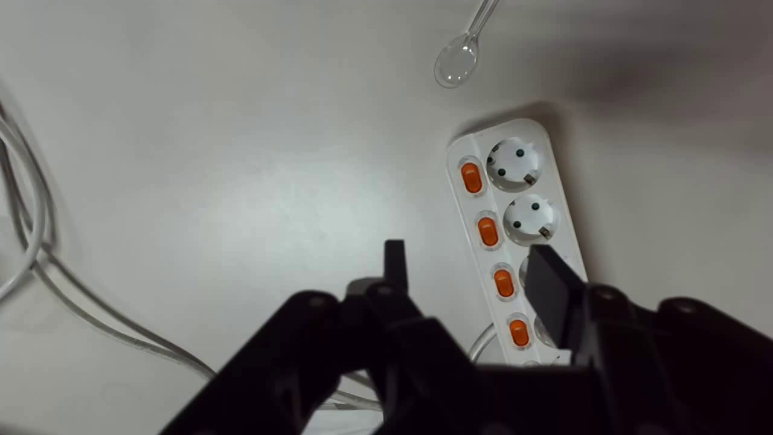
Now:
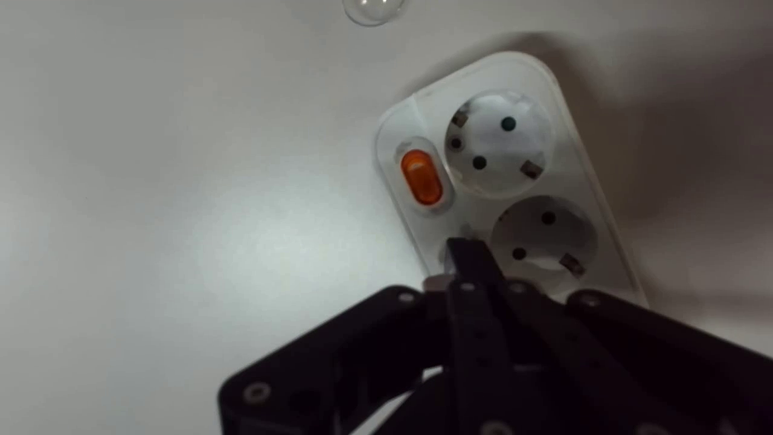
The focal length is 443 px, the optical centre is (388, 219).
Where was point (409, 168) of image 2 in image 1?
[466, 172]
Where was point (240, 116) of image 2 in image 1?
[360, 128]
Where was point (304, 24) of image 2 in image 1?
[407, 79]
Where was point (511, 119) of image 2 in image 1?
[521, 150]
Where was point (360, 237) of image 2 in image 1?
[422, 207]
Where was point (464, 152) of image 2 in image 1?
[494, 165]
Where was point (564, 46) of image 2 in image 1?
[555, 110]
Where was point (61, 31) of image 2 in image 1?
[256, 64]
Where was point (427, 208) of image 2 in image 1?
[472, 194]
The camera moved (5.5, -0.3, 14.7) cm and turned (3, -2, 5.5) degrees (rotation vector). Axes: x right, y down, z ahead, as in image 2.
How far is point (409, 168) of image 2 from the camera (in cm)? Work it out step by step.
Same point in image 1: (466, 172)
Lens distortion: small
Without the rotation = (466, 172) rotated by (-3, 2, -5.5) degrees = (478, 187)
Disparity in x = 478 − 409 = 69 px
Pixels from centre = 478 − 388 = 90 px
Depth = (focal length × move right − pixels from centre × move ahead) / disparity = (443 × 5.5 − 90 × 14.7) / 69 = (2436.5 − 1323) / 69 = 1113.5 / 69 = 16.1 cm
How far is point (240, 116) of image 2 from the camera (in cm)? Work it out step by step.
Same point in image 1: (360, 128)
Lens distortion: small
Without the rotation = (360, 128) rotated by (-3, 2, -5.5) degrees = (368, 154)
Disparity in x = 368 − 240 = 128 px
Pixels from centre = 368 − 388 = -20 px
Depth = (focal length × move right − pixels from centre × move ahead) / disparity = (443 × 5.5 − (-20) × 14.7) / 128 = (2436.5 − (-294)) / 128 = 2730.5 / 128 = 21.3 cm
